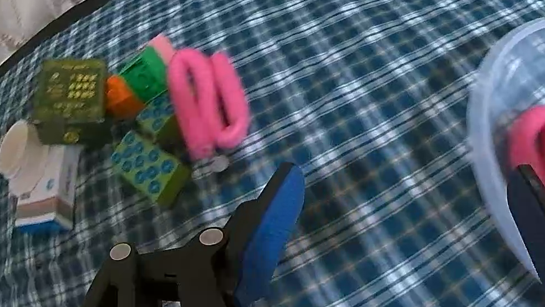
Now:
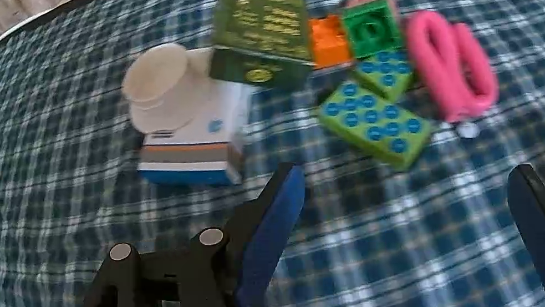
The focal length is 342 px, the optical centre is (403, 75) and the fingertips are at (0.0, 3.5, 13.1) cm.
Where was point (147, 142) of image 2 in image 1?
[18, 204]
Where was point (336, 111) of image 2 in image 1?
[119, 159]
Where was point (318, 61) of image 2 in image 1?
[113, 115]
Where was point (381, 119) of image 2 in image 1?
[146, 163]
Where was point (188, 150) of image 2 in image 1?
[37, 207]
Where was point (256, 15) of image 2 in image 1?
[63, 85]
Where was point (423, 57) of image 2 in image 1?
[177, 99]
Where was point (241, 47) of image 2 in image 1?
[50, 118]
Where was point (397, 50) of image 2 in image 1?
[169, 92]
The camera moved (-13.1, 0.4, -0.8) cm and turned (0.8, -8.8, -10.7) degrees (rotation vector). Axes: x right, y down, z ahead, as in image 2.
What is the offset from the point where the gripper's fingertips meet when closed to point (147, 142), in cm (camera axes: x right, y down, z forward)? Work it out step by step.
Match in image 1: (18, 204)
Lens distortion: too large to triangulate
Estimated depth ~ 16.4 cm
Right of the camera ~ -15.8 cm
Down from the camera ~ 4.1 cm
Offset = (right, down, depth) - fingertips = (-15.8, 4.1, 16.4) - (0.0, 3.5, 13.1) = (-15.8, 0.6, 3.3) cm
Between the fingers? no
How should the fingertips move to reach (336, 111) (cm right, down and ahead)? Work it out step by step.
Match in image 1: (119, 159)
Lens distortion: too large to triangulate
Estimated depth ~ 19.8 cm
Right of the camera = (x - centre x) * depth / focal length = (336 - 403) * 19.8 / 342 = -3.9 cm
Down from the camera = (y - centre y) * depth / focal length = (111 - 75) * 19.8 / 342 = 2.1 cm
Offset = (right, down, depth) - fingertips = (-3.9, 2.1, 19.8) - (0.0, 3.5, 13.1) = (-3.9, -1.4, 6.7) cm
Between the fingers? no
